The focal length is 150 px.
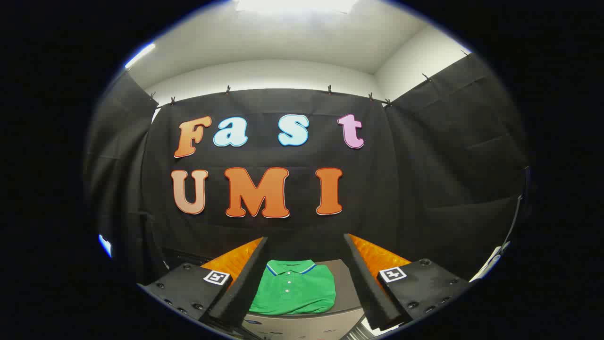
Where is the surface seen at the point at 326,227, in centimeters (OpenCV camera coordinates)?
(13.1, 42.0, 93.5)

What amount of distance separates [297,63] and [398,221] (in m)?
2.686

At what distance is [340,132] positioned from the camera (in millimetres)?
1121

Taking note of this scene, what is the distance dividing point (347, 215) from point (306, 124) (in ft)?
2.631

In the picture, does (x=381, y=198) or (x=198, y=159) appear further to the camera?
(x=381, y=198)

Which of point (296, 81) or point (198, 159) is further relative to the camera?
point (296, 81)

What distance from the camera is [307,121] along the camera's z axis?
1078 millimetres

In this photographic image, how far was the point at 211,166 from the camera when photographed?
851 mm

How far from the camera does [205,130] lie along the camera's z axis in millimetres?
883

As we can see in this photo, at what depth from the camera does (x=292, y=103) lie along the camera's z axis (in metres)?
1.087

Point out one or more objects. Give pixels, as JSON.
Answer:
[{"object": "green polo shirt", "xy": [292, 290]}]

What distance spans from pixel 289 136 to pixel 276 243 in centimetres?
81.3

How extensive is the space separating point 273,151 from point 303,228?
1.975ft

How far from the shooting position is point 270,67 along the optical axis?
5.328 ft

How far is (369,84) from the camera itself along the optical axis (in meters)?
2.016

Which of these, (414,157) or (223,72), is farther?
(223,72)

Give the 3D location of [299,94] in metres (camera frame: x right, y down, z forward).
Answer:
(-0.059, -0.747, 1.123)

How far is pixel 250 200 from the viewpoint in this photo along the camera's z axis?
867mm
